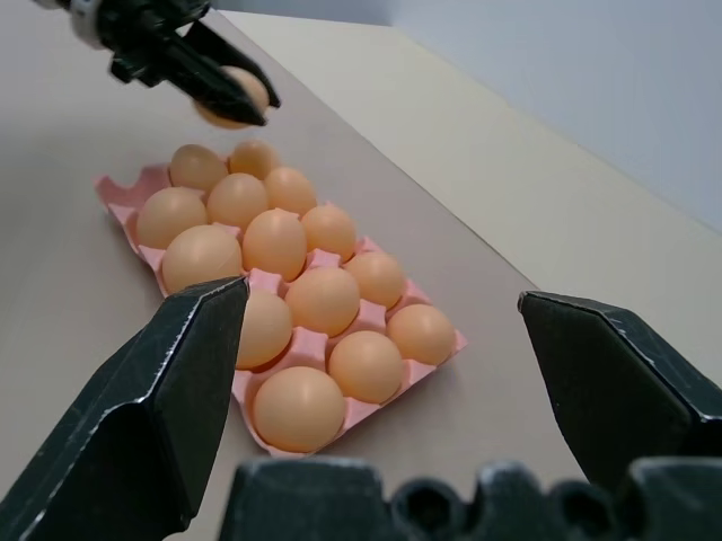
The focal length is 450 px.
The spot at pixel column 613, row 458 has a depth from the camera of 0.071 m.
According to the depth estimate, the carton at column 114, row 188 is 0.303 m from the camera.
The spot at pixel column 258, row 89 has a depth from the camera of 0.316 m.
